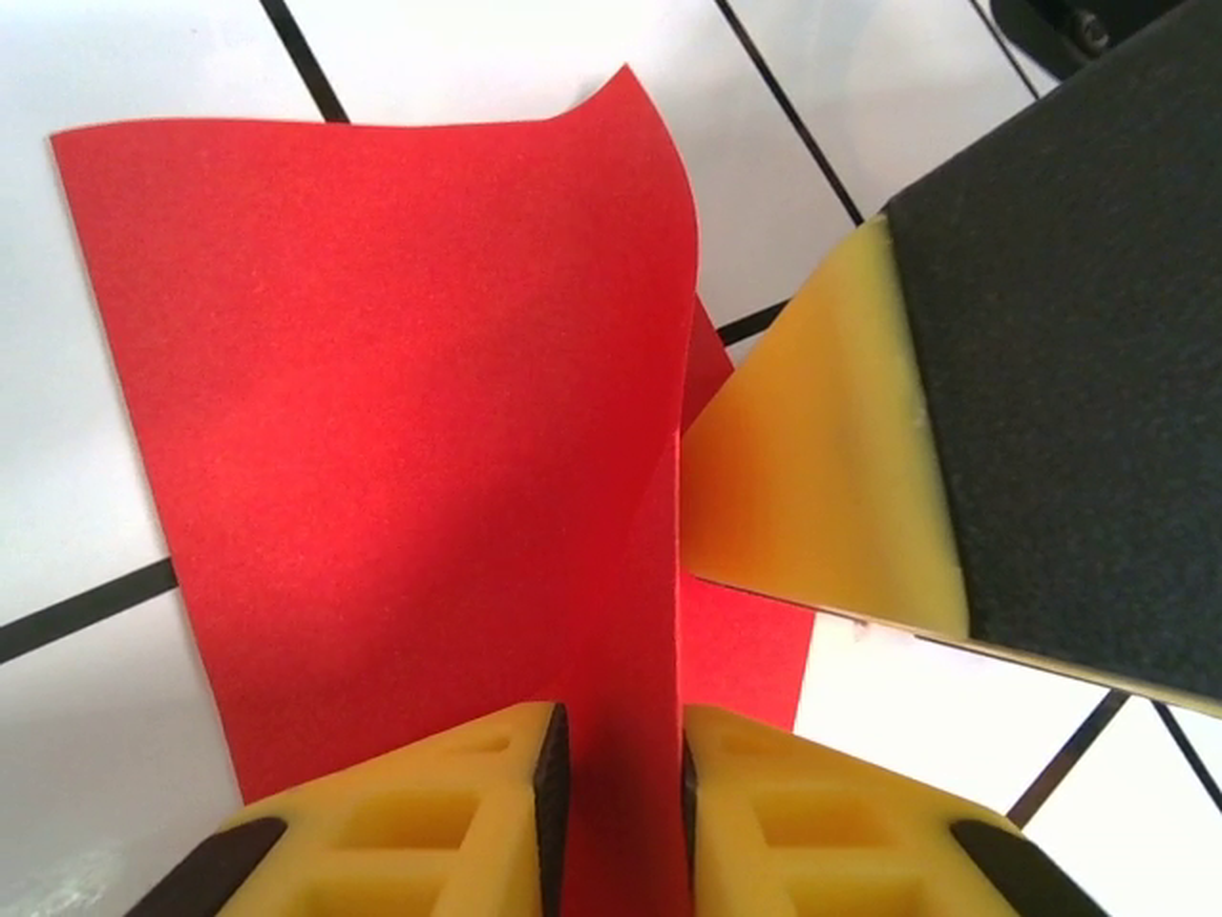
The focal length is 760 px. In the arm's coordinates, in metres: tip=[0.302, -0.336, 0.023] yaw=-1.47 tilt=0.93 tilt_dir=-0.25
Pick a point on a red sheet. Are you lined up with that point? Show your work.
Red sheet: pixel (401, 344)
Spot straight below the gripper: (574, 742)
Offset right in the picture ≈ -0.030 m
Offset up in the picture ≈ 0.056 m
Picture right, in the arm's axes = (cos(yaw), sin(yaw)) = (cos(-1.47), sin(-1.47)) = (0.101, -0.995)
Picture up, in the arm's axes = (-sin(yaw), cos(yaw)) = (0.995, 0.101)
Move = offset right × picture right + offset up × picture up = -0.030 × (0.101, -0.995) + 0.056 × (0.995, 0.101) = (0.053, 0.036) m
Goal = tip + move = (0.302, -0.336) + (0.053, 0.036) = (0.355, -0.300) m
Length of the move = √(0.053² + 0.036²) = 0.064 m
Lined up (within 0.02 m)? 0.064 ≥ 0.02, so no
